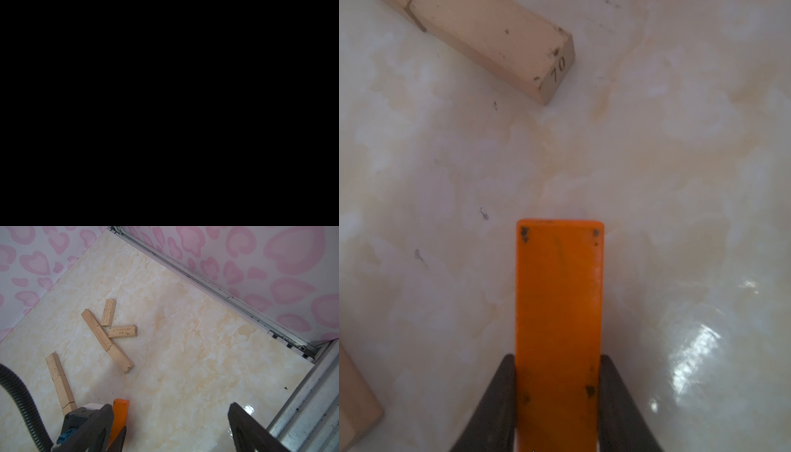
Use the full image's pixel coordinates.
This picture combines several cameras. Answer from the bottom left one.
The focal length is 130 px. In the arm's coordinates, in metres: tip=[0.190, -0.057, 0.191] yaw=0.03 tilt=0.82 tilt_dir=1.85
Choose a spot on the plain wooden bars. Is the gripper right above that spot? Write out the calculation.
Plain wooden bars: pixel (61, 380)
Going straight down, the gripper lands at: (191, 395)
Gap right in the picture ≈ -0.329 m
Gap up in the picture ≈ 0.026 m
Picture right, in the arm's axes = (cos(yaw), sin(yaw)) = (cos(0.03), sin(0.03)) = (1.000, 0.030)
Picture up, in the arm's axes = (-sin(yaw), cos(yaw)) = (-0.030, 1.000)
Move = gap right × picture right + gap up × picture up = -0.329 × (1.000, 0.030) + 0.026 × (-0.030, 1.000) = (-0.330, 0.016) m
Goal = tip + move = (0.190, -0.057) + (-0.330, 0.016) = (-0.140, -0.041) m
Distance to move = √((-0.330)² + 0.016²) = 0.330 m
Lined up (within 0.02 m)? 0.330 ≥ 0.02, so no
